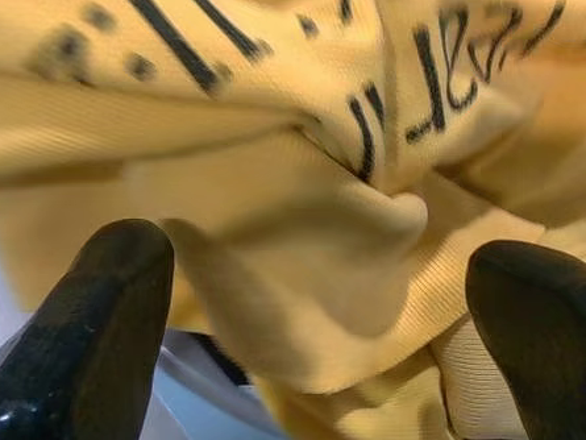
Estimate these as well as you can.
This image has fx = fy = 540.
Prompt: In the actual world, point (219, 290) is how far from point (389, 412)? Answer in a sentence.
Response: The distance is about 6 cm.

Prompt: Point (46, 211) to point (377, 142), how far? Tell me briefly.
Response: Looks like 7 cm.

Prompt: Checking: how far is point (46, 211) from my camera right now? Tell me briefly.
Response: About 11 cm.

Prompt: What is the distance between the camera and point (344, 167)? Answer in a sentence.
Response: It's about 10 cm away.

